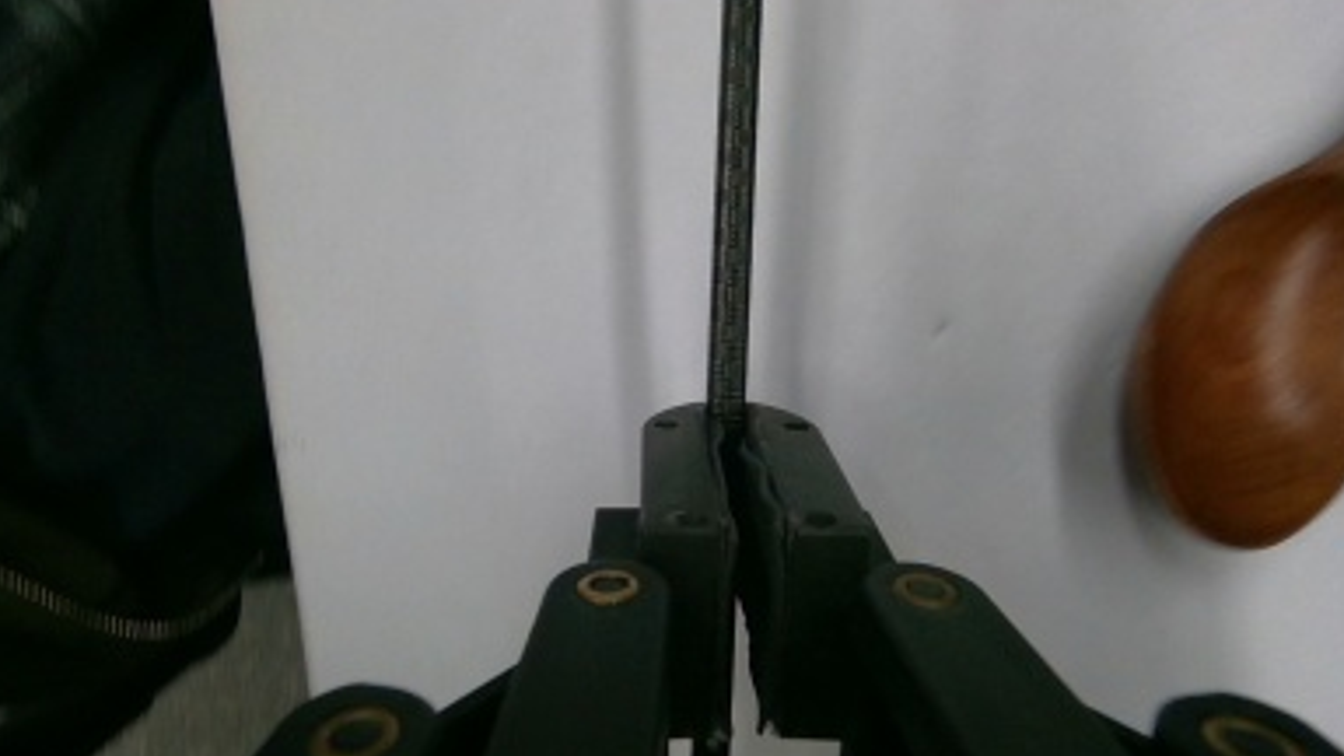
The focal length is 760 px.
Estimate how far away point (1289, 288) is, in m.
0.119
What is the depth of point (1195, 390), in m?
0.122
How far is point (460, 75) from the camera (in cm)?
13.1
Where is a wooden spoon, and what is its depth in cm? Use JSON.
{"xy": [1261, 344], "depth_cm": 12.1}
